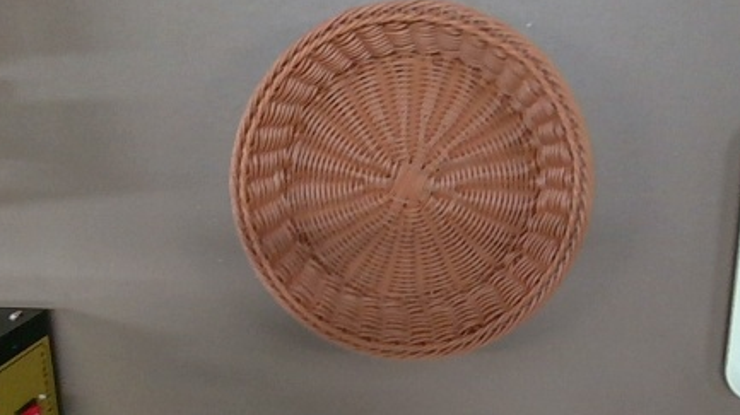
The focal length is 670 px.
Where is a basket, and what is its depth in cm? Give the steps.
Position in the image: (411, 168)
Edges: (231, 179), (592, 179)
Apparent span = 592 - 231 = 361 px
True span ≈ 28.9 cm
Depth = focal length * true span / apparent span = 670 * 28.9 / 361 = 53.6 cm
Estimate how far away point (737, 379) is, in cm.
61.6
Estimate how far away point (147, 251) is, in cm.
61.8
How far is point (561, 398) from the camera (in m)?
0.634
